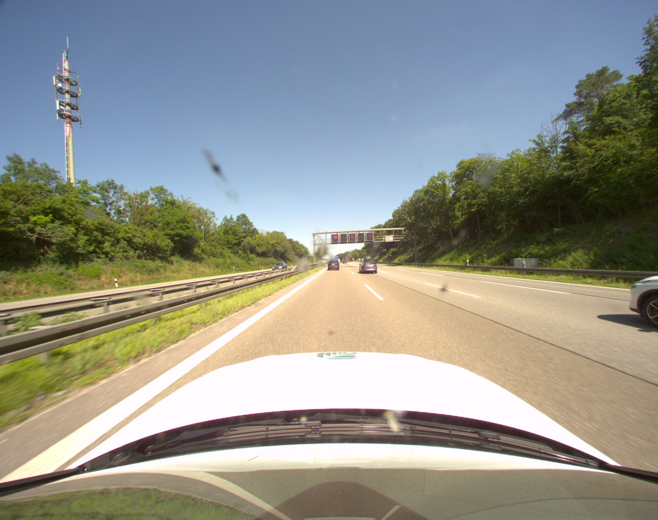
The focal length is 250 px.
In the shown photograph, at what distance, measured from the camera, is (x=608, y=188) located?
20.4 m

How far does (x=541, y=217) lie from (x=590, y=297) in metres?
23.5

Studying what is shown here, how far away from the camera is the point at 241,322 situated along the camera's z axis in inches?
241

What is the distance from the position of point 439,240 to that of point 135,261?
5464 centimetres

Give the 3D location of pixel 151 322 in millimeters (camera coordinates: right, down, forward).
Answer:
(-3851, 1339, 5208)

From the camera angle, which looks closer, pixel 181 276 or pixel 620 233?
pixel 620 233

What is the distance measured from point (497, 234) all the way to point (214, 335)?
1576 inches

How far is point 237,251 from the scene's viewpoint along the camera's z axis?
76106 millimetres

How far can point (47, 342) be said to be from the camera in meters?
3.18

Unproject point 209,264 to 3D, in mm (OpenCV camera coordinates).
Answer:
(-26989, 1229, 53423)

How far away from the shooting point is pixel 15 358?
9.20 feet

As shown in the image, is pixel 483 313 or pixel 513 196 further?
pixel 513 196

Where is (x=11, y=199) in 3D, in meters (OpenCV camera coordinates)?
(-33.79, -6.06, 25.85)

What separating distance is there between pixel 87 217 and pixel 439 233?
2345 inches

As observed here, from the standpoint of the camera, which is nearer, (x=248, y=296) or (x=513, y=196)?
(x=248, y=296)

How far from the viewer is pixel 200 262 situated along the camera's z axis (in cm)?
5186

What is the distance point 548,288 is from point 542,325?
793 centimetres

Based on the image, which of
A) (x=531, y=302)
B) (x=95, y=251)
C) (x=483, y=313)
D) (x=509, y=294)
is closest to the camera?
(x=483, y=313)

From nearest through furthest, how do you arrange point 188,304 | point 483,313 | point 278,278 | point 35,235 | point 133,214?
point 188,304 → point 483,313 → point 278,278 → point 35,235 → point 133,214

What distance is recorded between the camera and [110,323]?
4045mm

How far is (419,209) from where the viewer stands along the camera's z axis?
162 ft

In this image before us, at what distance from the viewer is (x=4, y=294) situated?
1903cm

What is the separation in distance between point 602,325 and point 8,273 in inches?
1417
